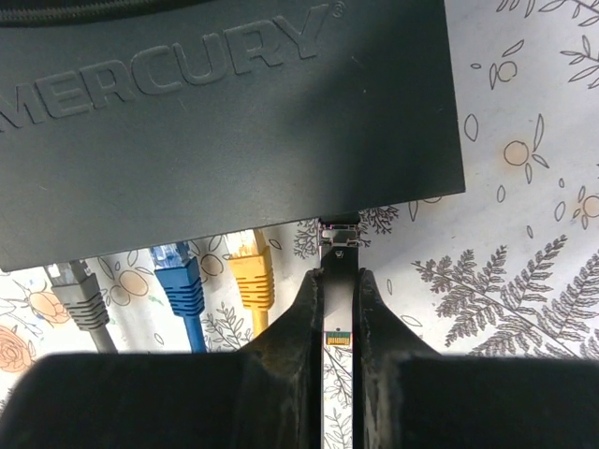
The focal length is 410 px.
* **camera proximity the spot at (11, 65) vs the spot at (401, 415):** The spot at (401, 415).
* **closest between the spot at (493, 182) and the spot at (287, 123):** The spot at (287, 123).
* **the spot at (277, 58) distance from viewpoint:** 105mm.
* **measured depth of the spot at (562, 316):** 146mm.
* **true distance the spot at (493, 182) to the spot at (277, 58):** 82mm.
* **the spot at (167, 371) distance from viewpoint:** 35mm.
